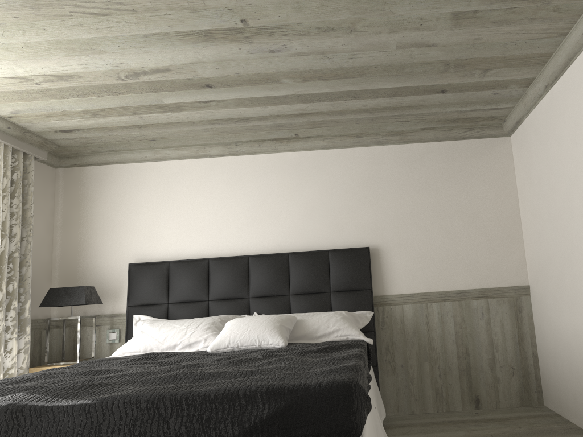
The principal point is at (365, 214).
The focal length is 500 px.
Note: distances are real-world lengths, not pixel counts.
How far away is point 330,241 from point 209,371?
2623 millimetres

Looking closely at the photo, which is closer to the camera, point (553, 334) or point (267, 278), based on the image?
point (553, 334)

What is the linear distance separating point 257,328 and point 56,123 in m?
2.49

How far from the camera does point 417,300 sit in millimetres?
4945

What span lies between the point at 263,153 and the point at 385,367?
251 centimetres

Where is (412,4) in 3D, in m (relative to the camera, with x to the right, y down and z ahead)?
(0.27, -1.23, 2.91)

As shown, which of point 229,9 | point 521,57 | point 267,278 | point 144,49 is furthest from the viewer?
point 267,278

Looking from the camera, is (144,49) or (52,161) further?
(52,161)

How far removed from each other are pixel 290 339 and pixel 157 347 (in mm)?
1132

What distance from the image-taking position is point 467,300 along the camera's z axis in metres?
4.95

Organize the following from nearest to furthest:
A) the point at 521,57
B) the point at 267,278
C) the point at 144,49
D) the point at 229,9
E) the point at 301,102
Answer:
the point at 229,9, the point at 144,49, the point at 521,57, the point at 301,102, the point at 267,278

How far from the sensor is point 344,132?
5.02 metres

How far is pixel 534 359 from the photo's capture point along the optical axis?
4.84 metres

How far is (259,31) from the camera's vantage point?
3086 millimetres

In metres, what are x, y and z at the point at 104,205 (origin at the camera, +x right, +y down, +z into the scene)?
(-2.71, -0.10, 5.16)

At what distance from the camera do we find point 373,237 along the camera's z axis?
506 cm

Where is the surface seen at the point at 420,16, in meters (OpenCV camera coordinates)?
(0.33, -1.21, 3.05)

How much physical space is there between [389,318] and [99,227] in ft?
10.2

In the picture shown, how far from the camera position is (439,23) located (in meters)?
3.14

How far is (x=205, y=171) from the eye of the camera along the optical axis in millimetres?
5206

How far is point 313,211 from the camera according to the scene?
5.12 metres

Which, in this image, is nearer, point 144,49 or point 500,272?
point 144,49

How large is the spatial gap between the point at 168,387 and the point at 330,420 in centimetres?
74
